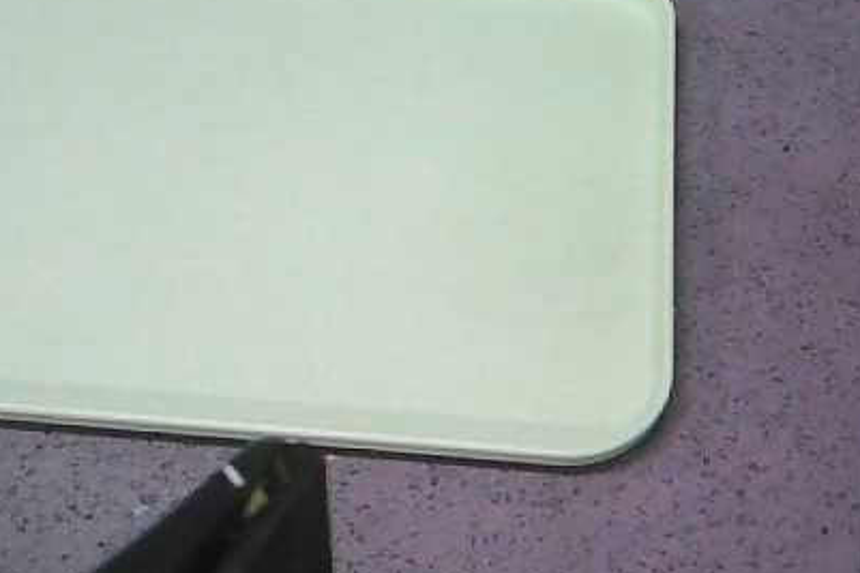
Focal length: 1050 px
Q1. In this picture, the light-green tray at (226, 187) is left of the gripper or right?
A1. Left.

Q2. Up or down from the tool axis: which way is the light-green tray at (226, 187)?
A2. Down.

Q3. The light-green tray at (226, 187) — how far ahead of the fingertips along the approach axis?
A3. 282 millimetres.

